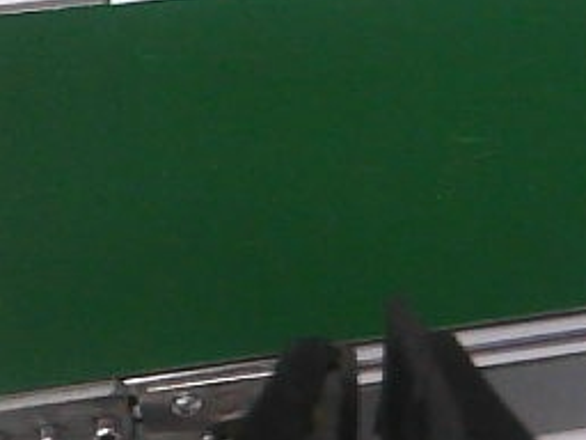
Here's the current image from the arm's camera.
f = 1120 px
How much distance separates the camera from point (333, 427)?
10.1 cm.

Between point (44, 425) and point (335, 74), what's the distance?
14.5 cm.

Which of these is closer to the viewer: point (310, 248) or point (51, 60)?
Point (310, 248).

